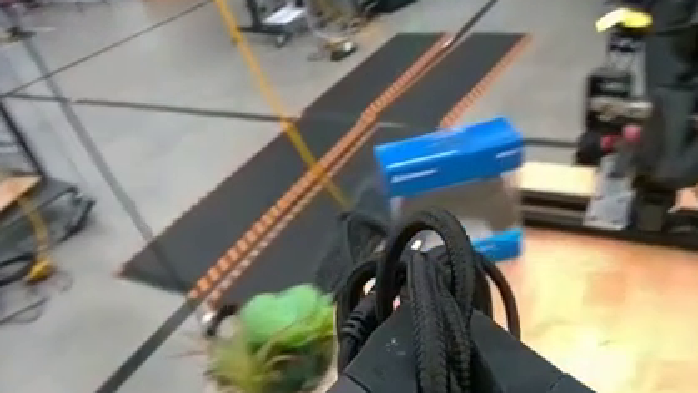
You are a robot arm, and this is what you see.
Less than 500 centimeters from the camera: is that where the point at (537,62) is?
[A] No [B] Yes
[B]
Under 200 centimeters from the camera, the point at (195,170)?
[A] Yes [B] No
[B]
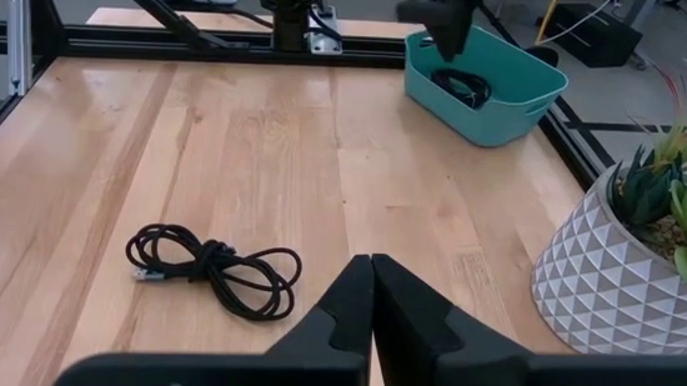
Less than 20 centimeters from the camera: is that where the point at (427,214) is?
[A] No [B] Yes
[A]
Under 14 centimeters from the camera, the point at (457,326)?
[A] Yes [B] No
[A]
